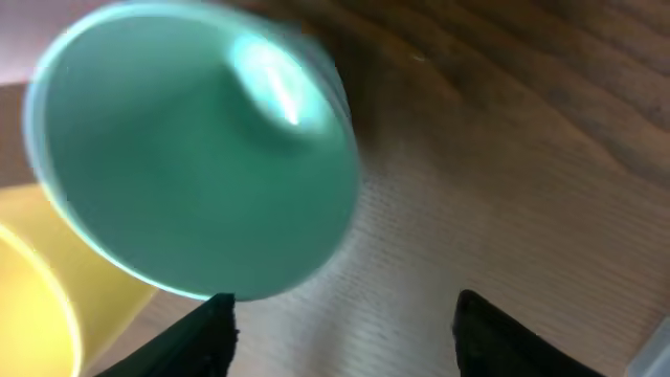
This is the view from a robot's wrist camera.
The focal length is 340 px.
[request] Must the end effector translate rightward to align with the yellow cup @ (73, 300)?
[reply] No.
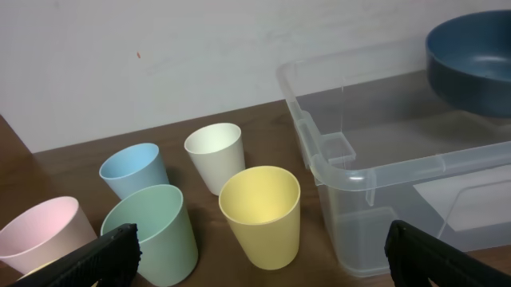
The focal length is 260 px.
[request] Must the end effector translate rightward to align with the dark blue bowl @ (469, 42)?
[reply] Yes.
